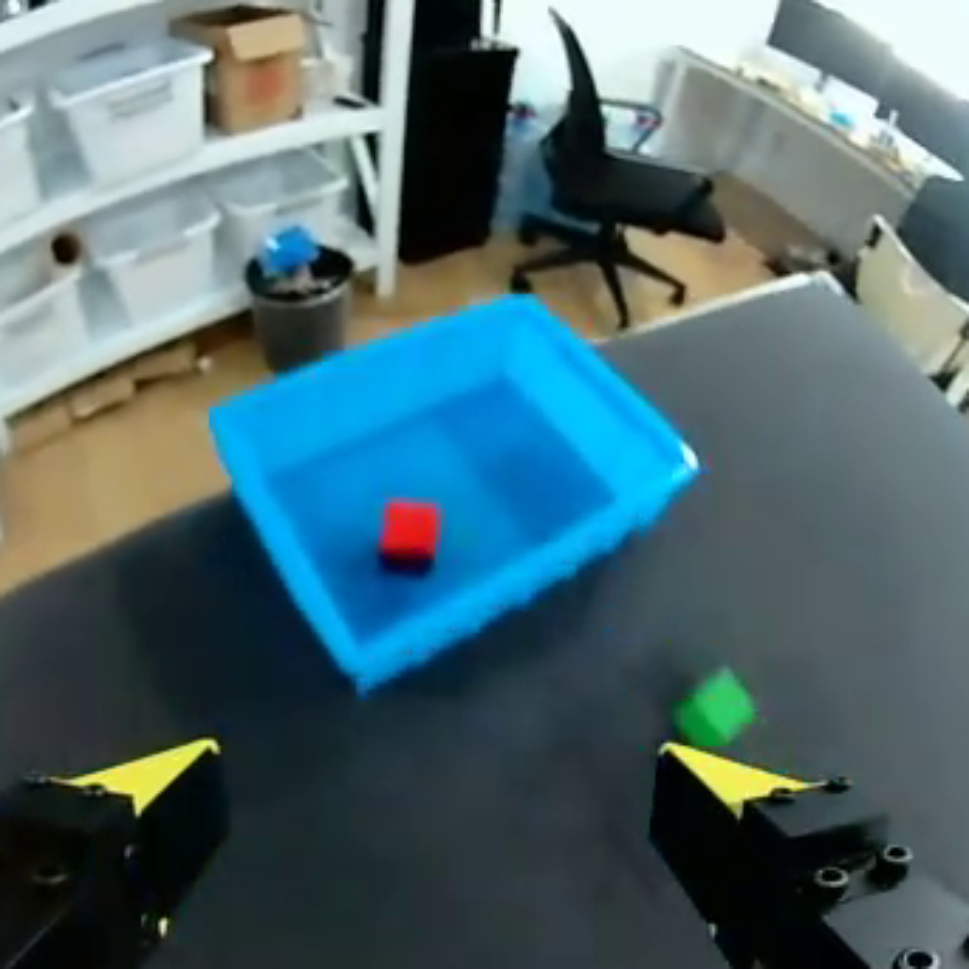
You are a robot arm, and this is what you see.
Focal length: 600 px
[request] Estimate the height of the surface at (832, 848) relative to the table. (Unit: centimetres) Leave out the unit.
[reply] 25.0
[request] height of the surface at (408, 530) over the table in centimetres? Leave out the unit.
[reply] 3.5
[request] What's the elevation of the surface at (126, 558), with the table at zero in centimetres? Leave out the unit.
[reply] 0.0
